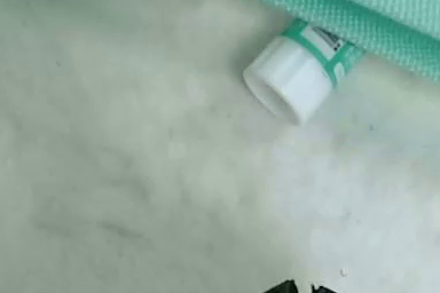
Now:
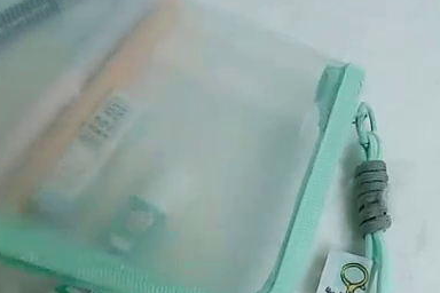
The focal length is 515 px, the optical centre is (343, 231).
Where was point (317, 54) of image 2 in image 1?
out of view
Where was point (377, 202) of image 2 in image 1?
out of view
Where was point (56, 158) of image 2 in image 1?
out of view
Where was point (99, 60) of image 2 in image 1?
out of view
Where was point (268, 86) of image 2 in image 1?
out of view
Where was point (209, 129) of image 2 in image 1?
out of view
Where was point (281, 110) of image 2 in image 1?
out of view
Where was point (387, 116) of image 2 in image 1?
out of view
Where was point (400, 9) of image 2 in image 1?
out of view
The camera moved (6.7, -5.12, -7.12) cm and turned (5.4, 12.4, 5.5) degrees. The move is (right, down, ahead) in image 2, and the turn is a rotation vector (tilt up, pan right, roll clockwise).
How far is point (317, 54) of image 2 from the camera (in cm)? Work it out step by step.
Match in image 1: out of view, so can't triangulate
Depth by eye ~ 27.9 cm
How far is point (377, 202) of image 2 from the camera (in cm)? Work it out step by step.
Match in image 1: out of view, so can't triangulate
Depth by eye ~ 25.6 cm
